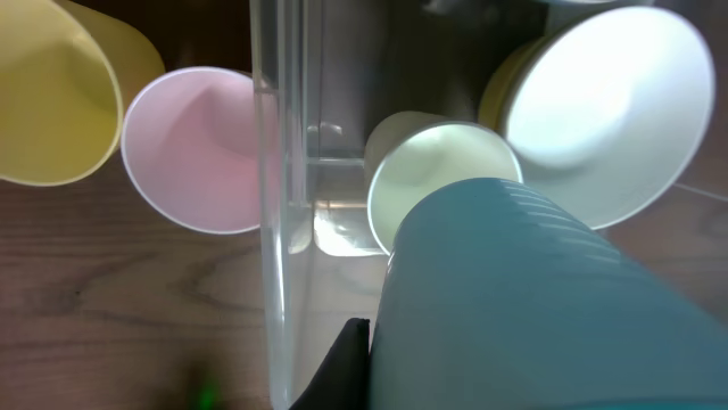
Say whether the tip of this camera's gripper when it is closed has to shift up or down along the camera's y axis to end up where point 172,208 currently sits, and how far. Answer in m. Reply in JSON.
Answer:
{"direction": "up", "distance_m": 0.032}

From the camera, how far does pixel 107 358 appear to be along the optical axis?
302 mm

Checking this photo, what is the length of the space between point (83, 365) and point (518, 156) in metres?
0.380

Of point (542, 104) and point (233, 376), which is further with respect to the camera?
point (233, 376)

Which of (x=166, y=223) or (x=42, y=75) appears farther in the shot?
(x=166, y=223)

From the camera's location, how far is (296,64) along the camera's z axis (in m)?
0.226

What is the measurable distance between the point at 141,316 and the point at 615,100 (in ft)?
1.251

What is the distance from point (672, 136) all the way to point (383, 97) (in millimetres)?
179

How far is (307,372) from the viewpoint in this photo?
34.0 cm

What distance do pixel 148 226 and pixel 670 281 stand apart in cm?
46.1

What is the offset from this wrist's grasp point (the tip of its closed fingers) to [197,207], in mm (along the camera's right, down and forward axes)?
(-82, -33, 84)

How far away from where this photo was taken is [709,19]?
0.249 meters

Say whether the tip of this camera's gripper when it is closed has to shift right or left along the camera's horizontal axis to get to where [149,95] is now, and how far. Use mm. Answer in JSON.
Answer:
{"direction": "left", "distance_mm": 88}

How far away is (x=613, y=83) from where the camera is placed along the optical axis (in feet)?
0.786

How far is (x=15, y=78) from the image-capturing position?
0.573 ft

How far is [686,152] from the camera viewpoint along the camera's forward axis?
0.711 ft

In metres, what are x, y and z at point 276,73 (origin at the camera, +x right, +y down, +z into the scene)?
(-0.055, -0.081, 0.226)

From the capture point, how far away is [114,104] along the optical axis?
0.721 feet

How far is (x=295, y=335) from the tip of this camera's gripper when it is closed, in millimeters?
244

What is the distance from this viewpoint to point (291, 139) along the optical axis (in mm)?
245

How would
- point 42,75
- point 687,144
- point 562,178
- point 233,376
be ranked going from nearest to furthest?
point 42,75 → point 687,144 → point 562,178 → point 233,376

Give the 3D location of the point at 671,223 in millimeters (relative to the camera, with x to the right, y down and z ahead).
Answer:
(268, 16, 321)

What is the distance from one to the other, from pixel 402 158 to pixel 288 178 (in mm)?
81

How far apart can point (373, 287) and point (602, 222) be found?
6.77 inches

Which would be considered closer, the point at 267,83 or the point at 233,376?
the point at 267,83

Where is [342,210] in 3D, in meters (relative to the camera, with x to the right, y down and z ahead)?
(-0.018, 0.003, 0.273)

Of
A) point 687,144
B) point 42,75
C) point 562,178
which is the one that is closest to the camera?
point 42,75
